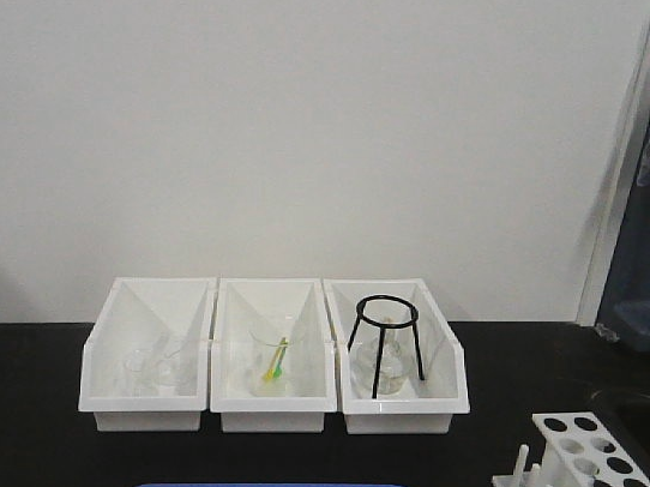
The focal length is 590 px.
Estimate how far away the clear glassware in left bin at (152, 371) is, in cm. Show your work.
Edges: (122, 371), (181, 371)
Physical span ≈ 8.4 cm
Apparent span = 181 - 122 = 59 px
Depth = focal length * physical span / apparent span = 590 * 8.4 / 59 = 84.0 cm
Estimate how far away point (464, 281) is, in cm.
97.9
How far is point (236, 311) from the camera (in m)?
0.91
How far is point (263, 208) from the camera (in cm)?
92.1
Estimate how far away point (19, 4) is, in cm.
80.1
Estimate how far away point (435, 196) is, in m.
0.91
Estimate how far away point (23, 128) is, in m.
0.88
